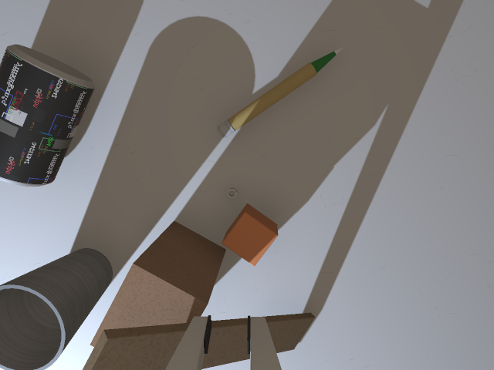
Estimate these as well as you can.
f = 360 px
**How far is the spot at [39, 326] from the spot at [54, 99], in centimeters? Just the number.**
21.2

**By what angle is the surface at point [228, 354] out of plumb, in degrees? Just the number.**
44

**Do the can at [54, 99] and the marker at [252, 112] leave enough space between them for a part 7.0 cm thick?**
Yep.

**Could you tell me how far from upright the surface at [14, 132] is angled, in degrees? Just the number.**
72

